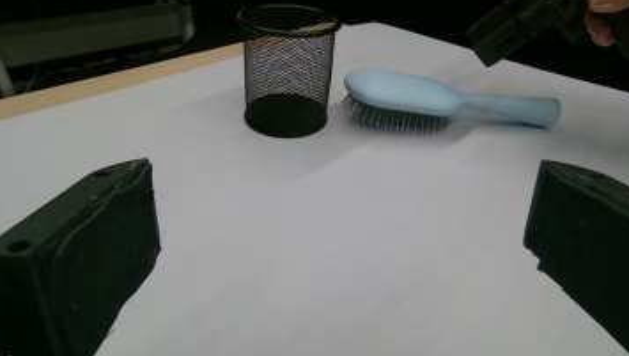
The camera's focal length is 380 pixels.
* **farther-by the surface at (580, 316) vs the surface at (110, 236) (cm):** 15
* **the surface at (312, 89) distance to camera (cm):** 34
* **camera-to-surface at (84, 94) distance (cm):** 44
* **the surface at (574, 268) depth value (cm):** 8
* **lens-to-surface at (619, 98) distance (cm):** 50
